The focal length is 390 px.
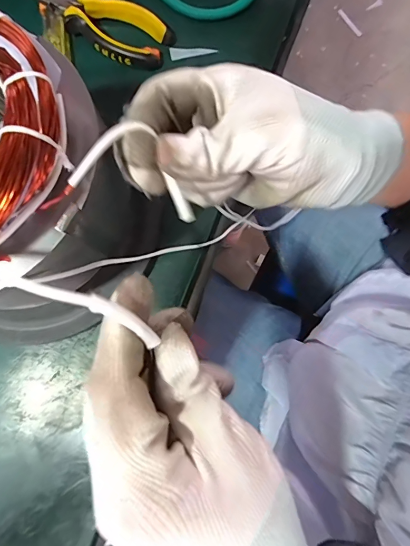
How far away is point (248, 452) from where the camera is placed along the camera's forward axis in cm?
17.3

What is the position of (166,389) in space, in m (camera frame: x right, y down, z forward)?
(-0.017, 0.048, 0.174)

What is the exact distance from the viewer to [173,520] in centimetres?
15.3

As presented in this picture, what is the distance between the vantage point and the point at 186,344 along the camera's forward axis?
0.576ft

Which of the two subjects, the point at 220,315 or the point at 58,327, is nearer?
the point at 58,327

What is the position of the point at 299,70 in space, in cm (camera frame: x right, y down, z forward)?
(31.7, -67.9, 124.4)

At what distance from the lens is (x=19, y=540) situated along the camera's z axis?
0.298 meters

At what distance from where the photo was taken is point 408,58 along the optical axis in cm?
119.7

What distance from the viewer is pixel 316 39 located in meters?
1.216

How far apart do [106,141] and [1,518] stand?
292 millimetres

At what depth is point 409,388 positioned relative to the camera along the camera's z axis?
288mm

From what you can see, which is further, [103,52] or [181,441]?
[103,52]

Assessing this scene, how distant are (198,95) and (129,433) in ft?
0.504

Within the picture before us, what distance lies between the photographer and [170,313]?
19.3 centimetres

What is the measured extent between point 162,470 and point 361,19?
1.576 meters

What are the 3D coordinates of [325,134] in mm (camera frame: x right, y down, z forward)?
(60, -69, 188)

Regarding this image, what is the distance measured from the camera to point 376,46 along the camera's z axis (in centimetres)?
117.8

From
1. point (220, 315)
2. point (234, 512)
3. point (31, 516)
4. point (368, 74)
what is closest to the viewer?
point (234, 512)

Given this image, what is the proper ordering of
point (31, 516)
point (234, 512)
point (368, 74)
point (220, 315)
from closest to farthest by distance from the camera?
point (234, 512) → point (31, 516) → point (220, 315) → point (368, 74)

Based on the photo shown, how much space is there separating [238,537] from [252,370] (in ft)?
1.077

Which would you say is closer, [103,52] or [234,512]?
[234,512]

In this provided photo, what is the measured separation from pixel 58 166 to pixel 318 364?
25.7cm

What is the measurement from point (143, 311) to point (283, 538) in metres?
0.109
